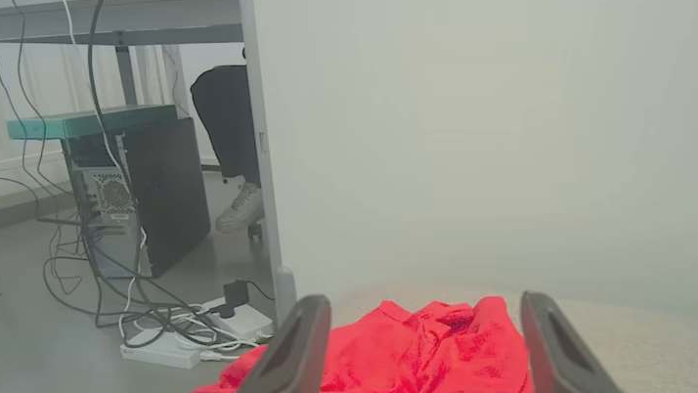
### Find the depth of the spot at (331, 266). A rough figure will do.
I'd say 95 centimetres.

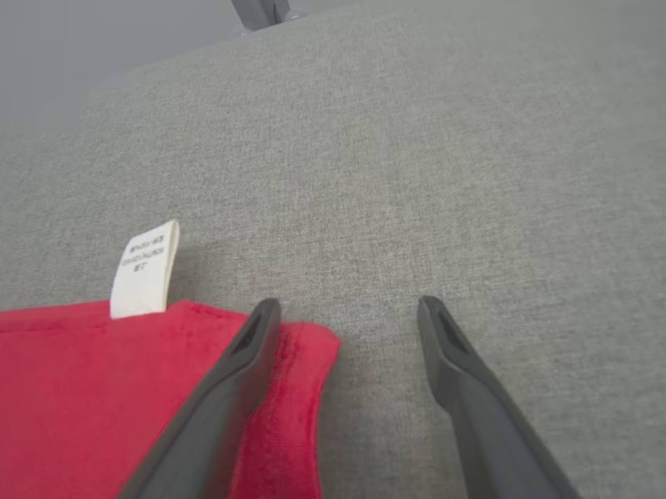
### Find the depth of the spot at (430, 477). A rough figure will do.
I'd say 8 centimetres.

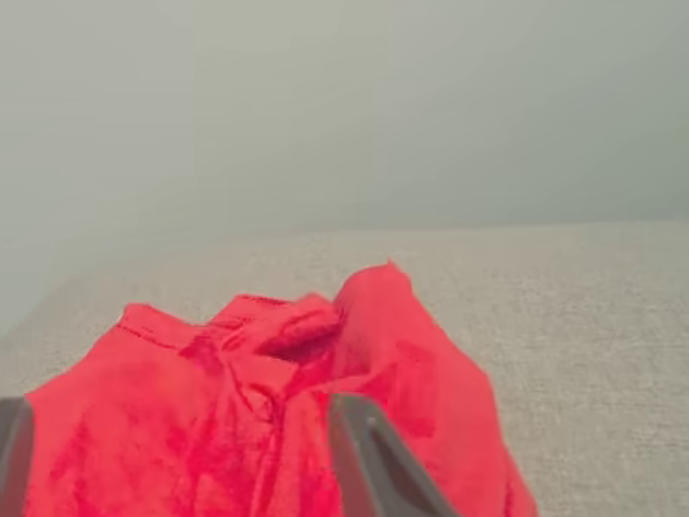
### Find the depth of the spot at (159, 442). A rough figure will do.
I'd say 25 centimetres.

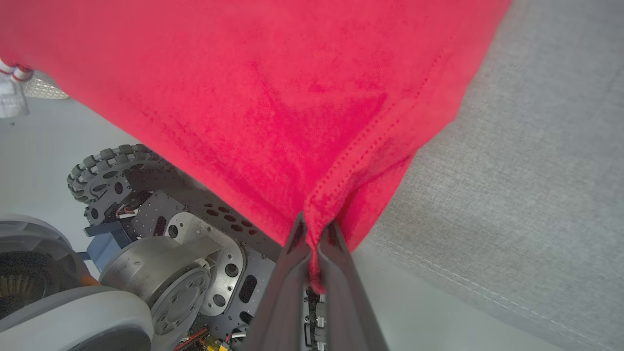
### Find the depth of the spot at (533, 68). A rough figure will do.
I'd say 11 centimetres.

